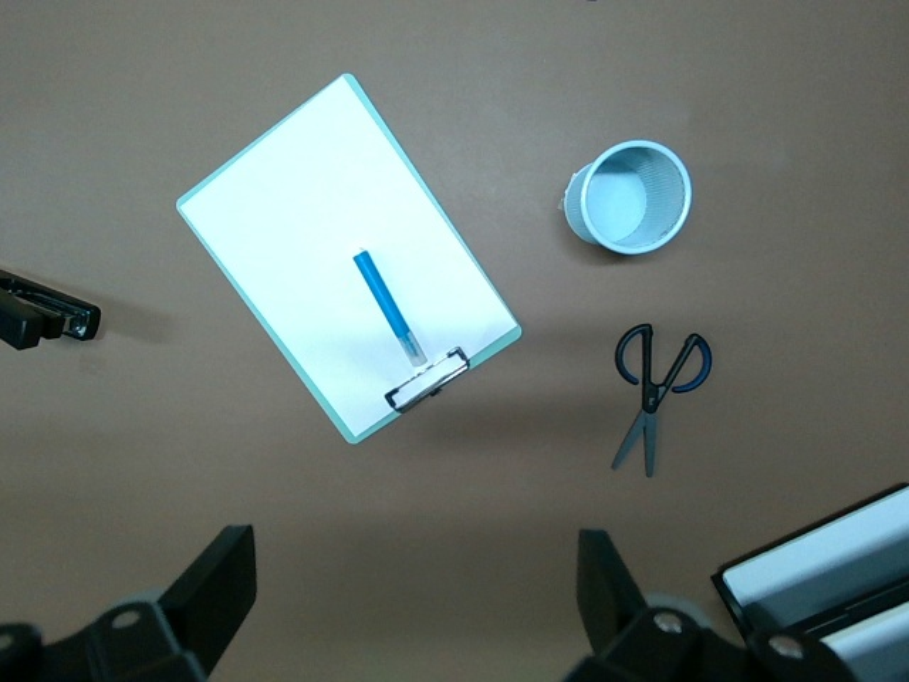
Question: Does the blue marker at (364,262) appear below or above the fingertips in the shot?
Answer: above

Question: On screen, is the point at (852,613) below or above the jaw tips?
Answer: below

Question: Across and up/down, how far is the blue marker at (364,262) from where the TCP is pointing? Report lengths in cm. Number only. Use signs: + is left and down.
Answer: 7.8, -9.5

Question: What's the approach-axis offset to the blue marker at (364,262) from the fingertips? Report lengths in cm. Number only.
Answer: 39.2

